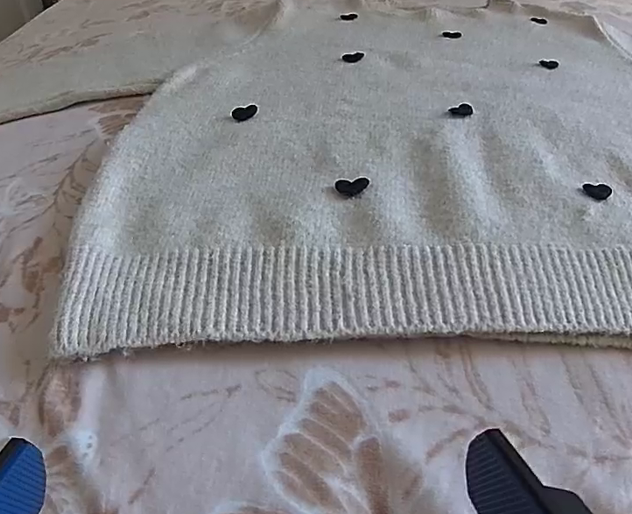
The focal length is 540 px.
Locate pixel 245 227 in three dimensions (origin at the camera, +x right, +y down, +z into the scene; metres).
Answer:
(-0.038, -0.016, 0.289)

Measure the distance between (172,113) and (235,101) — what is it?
51 millimetres

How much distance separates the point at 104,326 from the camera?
0.758 ft

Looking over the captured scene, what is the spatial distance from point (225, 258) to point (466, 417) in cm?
13.9

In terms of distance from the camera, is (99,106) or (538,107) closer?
(538,107)

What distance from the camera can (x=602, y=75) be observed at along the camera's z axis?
0.43 m

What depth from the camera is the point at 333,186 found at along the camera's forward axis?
1.032 feet

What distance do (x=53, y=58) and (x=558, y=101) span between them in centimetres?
56.2

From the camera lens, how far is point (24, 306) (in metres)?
0.26

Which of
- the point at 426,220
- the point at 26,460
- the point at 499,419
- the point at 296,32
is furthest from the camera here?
the point at 296,32

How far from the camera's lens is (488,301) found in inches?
9.22

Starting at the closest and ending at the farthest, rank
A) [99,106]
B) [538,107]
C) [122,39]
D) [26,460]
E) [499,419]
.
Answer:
[26,460], [499,419], [538,107], [99,106], [122,39]

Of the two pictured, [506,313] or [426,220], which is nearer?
[506,313]

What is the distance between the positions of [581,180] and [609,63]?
0.788 feet

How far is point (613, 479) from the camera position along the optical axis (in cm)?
17.5

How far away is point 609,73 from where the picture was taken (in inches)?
17.15

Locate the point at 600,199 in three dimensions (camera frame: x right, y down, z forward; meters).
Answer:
(0.169, -0.035, 0.288)

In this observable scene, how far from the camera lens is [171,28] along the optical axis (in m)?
0.61

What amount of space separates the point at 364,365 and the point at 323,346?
2.0 cm

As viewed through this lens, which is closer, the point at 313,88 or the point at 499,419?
the point at 499,419

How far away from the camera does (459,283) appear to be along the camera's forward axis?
24.5 cm

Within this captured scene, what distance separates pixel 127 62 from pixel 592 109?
450mm

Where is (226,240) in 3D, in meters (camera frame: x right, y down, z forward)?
(-0.047, -0.009, 0.279)
